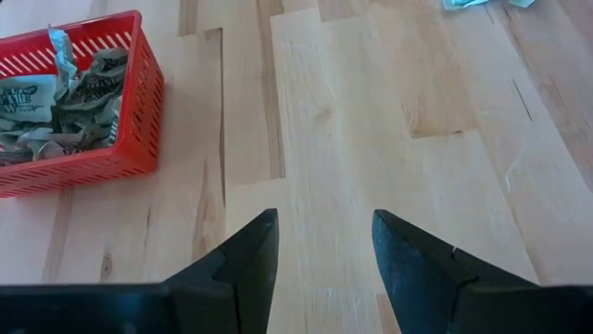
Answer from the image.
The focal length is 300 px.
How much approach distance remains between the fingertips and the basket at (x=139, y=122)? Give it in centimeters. Roughly 10 centimeters.
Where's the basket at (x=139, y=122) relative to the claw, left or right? I'm going with left.
